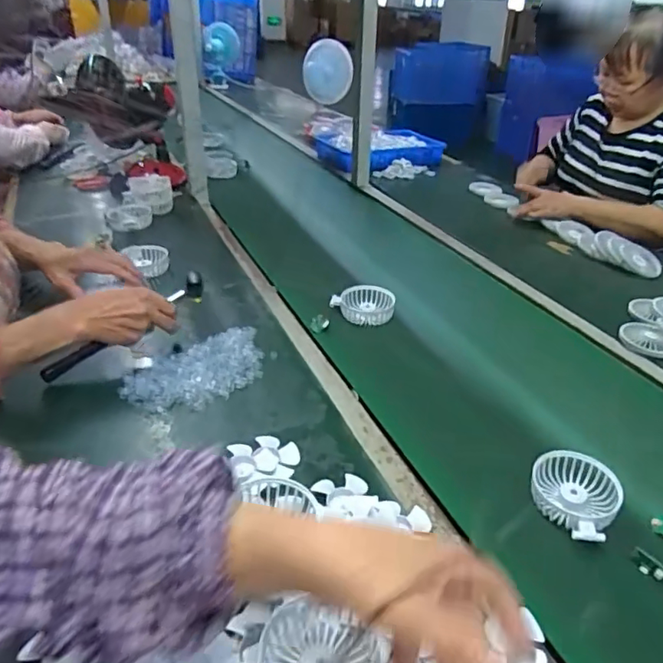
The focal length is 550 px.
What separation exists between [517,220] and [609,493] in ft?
2.97

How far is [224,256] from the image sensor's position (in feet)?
3.70

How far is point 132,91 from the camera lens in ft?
4.85

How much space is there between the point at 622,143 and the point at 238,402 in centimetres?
128.9

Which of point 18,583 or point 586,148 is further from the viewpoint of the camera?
point 586,148

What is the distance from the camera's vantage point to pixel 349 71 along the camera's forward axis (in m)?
2.26

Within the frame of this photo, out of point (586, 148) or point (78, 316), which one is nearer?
point (78, 316)

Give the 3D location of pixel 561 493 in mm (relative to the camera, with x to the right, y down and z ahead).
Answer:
(252, 176, 596)

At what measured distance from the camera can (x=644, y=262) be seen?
1115mm

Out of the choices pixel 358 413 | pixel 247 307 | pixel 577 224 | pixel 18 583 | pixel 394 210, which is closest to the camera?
pixel 18 583

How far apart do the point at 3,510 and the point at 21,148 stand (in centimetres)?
167.2

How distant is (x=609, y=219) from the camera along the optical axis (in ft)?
4.37

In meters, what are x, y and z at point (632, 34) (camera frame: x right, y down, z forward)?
(0.714, -0.704, 1.231)

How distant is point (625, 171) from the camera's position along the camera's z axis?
1404mm

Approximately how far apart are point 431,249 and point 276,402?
679 millimetres

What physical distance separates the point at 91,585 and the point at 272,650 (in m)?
0.17

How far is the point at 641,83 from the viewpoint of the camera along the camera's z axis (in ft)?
4.17

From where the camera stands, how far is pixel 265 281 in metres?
1.03

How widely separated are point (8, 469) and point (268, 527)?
0.519 feet

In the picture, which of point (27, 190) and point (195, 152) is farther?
point (195, 152)

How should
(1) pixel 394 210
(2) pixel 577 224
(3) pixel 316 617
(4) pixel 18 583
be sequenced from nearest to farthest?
(4) pixel 18 583, (3) pixel 316 617, (2) pixel 577 224, (1) pixel 394 210

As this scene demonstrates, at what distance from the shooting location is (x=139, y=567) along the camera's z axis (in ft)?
1.02

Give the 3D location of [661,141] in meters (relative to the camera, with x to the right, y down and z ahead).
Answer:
(0.841, -0.484, 1.334)
